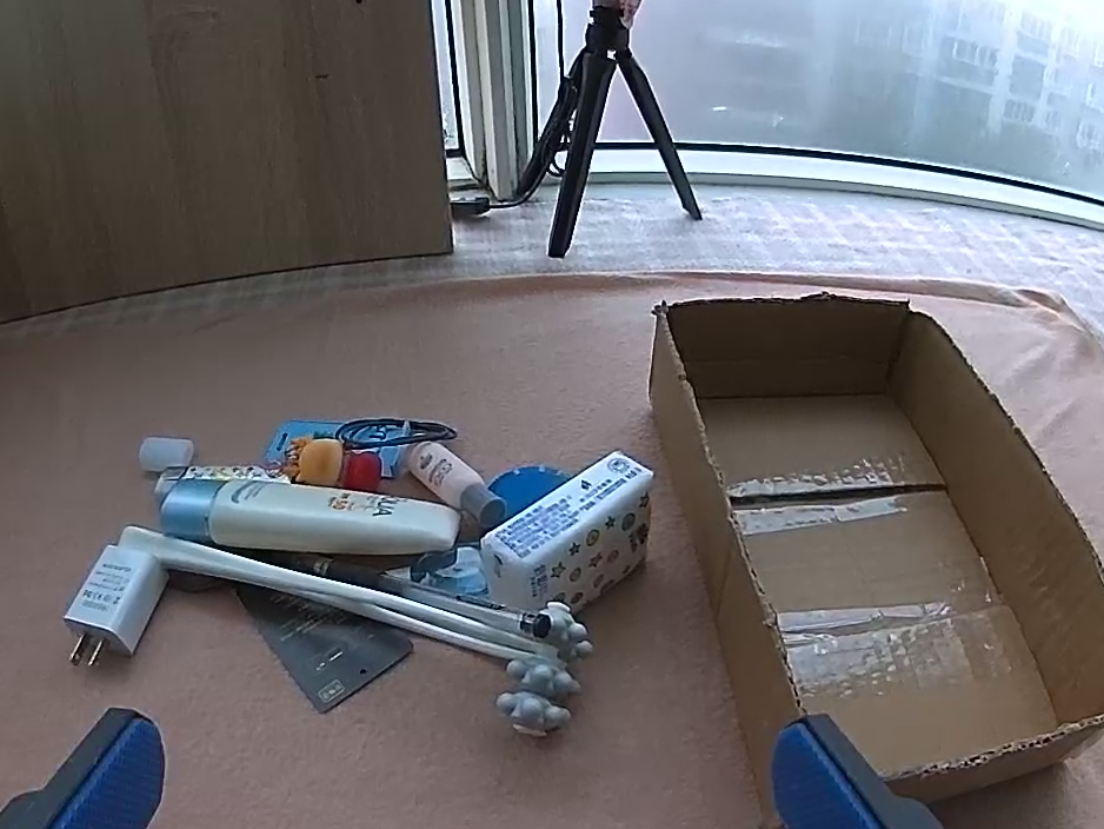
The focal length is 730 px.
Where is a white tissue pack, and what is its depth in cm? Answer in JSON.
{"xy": [572, 528], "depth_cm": 28.1}
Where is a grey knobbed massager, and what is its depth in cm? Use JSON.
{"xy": [539, 671], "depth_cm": 25.3}
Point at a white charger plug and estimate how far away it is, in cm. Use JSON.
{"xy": [119, 589], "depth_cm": 31.7}
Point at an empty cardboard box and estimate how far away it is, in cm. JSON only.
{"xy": [898, 539], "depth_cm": 32.1}
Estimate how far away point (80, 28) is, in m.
0.412
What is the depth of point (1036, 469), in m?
0.267
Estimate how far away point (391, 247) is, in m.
0.542
